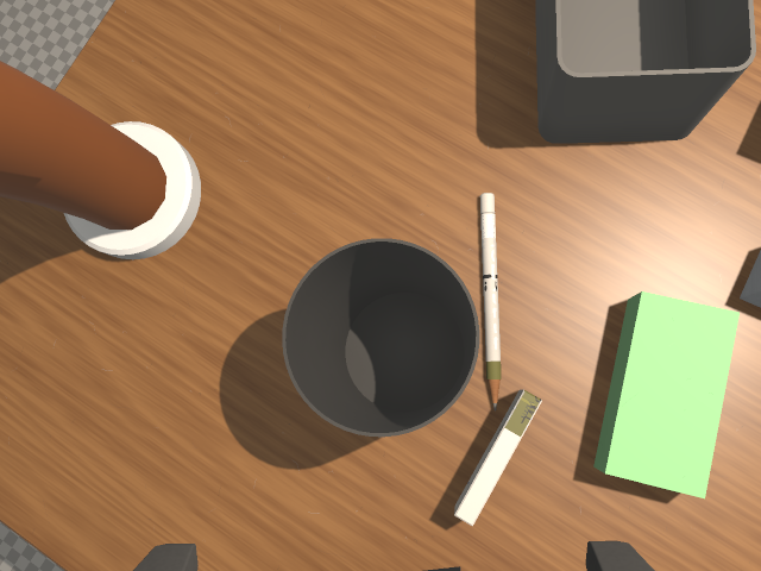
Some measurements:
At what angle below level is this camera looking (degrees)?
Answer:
80°
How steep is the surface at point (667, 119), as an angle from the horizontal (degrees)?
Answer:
90°
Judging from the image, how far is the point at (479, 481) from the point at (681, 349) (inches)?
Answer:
5 inches
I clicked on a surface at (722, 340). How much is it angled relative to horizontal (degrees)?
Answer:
0°
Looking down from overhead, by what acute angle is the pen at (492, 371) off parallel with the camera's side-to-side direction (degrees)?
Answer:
89°
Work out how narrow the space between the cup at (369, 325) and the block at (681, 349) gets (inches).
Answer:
3 inches
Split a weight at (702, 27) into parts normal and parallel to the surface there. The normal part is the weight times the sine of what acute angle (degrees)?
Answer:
0°
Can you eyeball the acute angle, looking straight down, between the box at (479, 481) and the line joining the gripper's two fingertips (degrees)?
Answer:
59°
